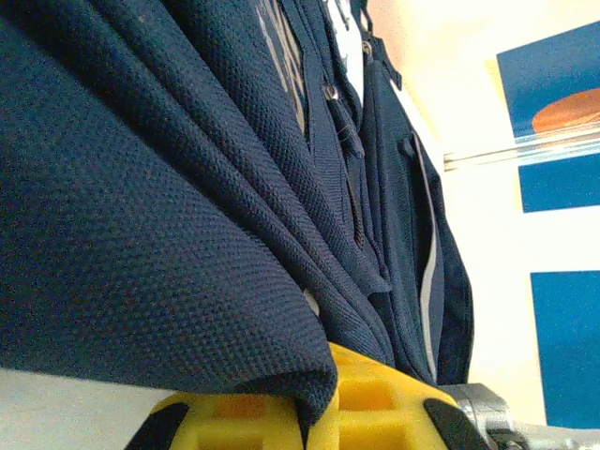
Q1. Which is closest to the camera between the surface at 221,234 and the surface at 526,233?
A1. surface at 221,234

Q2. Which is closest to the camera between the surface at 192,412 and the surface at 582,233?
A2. surface at 192,412

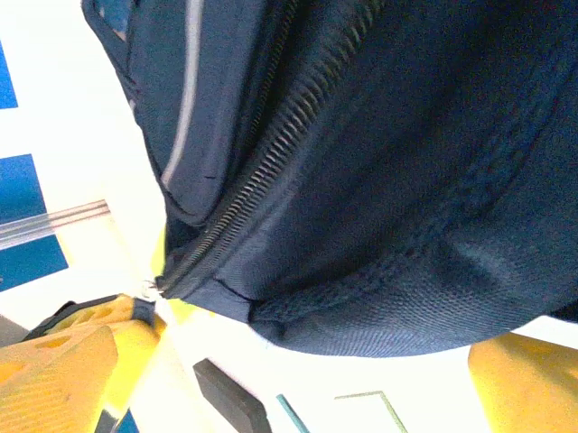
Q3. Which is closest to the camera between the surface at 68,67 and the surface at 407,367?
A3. surface at 407,367

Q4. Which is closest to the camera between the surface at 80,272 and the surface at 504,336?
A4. surface at 504,336

